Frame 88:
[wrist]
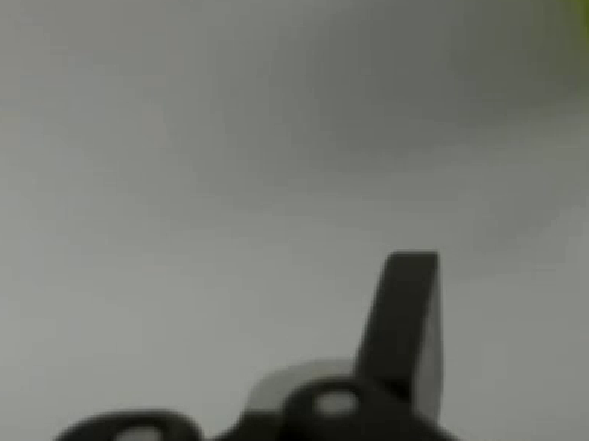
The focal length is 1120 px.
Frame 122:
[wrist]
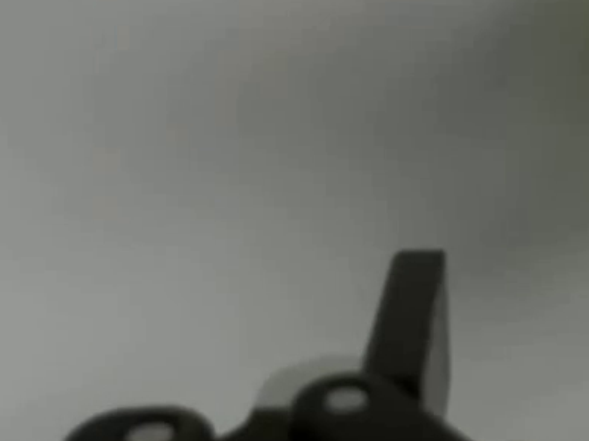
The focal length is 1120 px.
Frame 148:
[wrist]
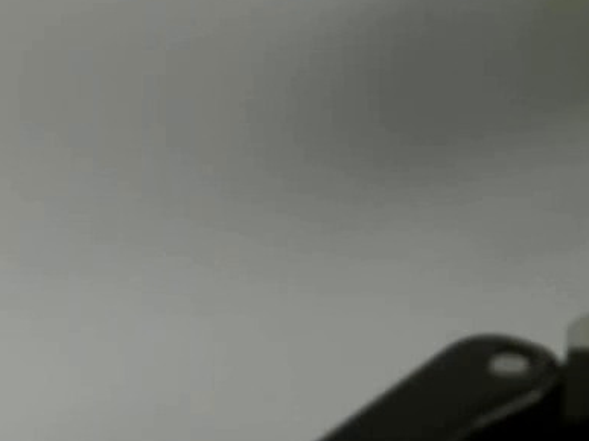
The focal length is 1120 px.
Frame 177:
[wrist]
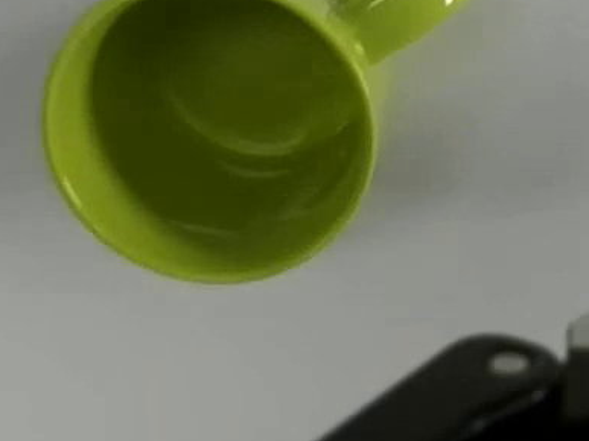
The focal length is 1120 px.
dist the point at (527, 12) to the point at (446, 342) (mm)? approximately 131 millimetres
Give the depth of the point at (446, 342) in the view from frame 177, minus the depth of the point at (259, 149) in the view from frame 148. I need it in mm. 127 millimetres
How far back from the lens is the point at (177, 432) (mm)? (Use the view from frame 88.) approximately 116 millimetres
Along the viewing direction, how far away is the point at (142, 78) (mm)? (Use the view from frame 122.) approximately 258 millimetres
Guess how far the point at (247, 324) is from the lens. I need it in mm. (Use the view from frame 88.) approximately 328 millimetres
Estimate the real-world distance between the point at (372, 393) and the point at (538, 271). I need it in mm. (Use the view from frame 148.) approximately 61 millimetres
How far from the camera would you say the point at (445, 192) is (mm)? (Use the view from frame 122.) approximately 263 millimetres
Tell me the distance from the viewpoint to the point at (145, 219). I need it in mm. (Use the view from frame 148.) approximately 309 millimetres
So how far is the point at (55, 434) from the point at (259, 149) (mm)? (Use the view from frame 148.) approximately 107 millimetres
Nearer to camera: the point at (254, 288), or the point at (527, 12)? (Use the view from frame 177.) the point at (527, 12)
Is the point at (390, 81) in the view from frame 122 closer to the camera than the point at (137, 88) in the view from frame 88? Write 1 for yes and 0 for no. 1
